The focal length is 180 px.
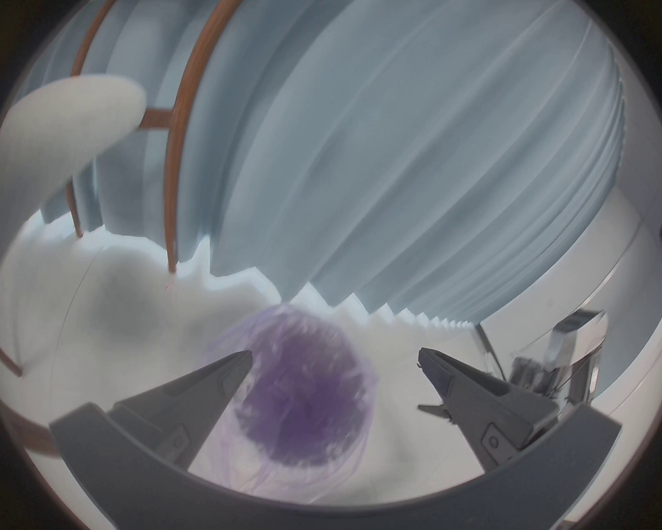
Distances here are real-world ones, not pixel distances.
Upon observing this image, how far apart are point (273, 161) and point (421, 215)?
334 millimetres

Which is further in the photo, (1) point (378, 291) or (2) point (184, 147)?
(1) point (378, 291)

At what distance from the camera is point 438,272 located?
0.686 m

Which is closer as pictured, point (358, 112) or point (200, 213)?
point (358, 112)

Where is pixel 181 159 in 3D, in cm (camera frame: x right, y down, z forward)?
(-24.7, -17.3, 21.2)

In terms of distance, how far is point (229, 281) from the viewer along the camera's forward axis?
19.55 inches

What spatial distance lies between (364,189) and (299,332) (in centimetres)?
28.0

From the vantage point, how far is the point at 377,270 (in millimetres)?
498

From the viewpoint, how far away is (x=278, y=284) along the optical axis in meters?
0.519

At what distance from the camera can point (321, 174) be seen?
330 mm

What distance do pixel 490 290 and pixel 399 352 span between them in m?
0.869

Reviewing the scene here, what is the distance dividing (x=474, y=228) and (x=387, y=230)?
29.5 cm

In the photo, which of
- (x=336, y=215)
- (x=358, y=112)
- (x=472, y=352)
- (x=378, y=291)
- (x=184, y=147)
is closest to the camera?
(x=184, y=147)

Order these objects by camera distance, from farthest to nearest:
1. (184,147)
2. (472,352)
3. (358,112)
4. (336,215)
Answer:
(472,352) > (336,215) > (358,112) > (184,147)

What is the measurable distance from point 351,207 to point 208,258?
458mm

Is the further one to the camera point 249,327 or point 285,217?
point 285,217

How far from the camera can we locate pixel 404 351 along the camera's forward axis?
0.789 metres

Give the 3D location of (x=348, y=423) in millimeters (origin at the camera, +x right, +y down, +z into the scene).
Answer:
(26, 237, 214)

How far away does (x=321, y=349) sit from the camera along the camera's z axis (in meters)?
0.284

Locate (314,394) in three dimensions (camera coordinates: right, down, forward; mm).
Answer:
(-27, 206, 248)

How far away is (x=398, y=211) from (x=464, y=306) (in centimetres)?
115.2

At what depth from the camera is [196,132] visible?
19.2cm

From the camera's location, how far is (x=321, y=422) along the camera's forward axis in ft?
0.708
